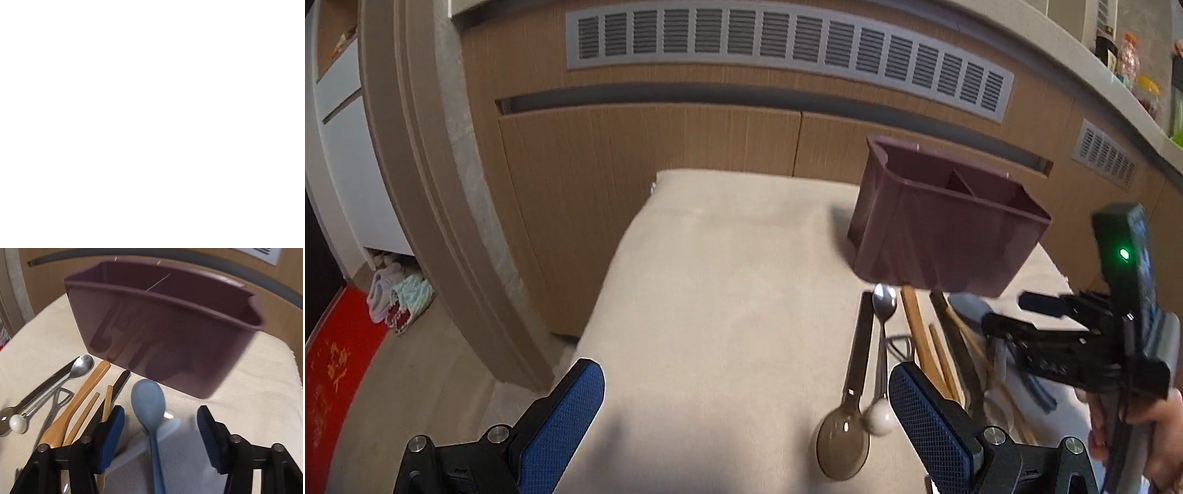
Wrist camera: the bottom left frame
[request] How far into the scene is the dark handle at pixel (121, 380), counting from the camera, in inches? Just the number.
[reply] 7
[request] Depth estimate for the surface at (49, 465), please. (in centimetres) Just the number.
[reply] 6
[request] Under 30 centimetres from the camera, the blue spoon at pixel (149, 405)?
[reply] Yes
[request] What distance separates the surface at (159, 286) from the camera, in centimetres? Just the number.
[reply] 16
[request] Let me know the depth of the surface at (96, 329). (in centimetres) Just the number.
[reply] 15
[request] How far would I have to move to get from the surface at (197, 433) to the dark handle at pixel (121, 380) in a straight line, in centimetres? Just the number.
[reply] 10
